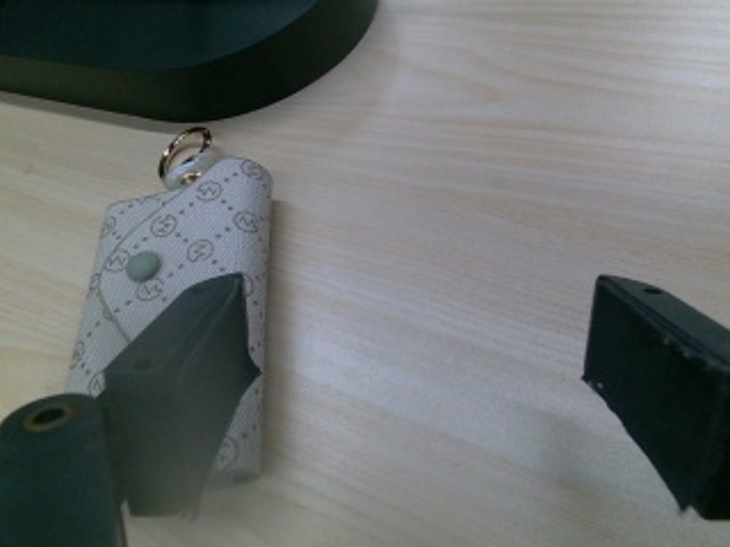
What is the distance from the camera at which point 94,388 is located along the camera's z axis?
13.1cm

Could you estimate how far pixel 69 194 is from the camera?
0.224 m

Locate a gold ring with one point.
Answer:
(185, 151)

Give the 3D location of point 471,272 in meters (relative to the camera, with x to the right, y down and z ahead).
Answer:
(0.035, 0.000, 0.161)

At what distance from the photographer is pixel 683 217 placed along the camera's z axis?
0.507ft

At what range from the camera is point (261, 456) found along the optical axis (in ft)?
0.478

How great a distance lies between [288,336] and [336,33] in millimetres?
140

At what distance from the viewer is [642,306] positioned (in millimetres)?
81

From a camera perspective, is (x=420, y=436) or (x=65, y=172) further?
(x=65, y=172)

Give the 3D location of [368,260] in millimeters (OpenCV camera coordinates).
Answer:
(1, -4, 172)

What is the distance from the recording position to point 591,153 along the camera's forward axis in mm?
174

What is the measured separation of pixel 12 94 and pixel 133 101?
0.104 meters

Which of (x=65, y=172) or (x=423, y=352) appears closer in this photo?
(x=423, y=352)

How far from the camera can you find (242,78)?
21.1 cm

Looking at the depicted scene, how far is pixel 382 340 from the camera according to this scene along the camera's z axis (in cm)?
15.6

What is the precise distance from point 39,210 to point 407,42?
183mm

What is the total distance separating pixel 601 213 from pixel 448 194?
51 mm

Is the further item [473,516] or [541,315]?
[541,315]
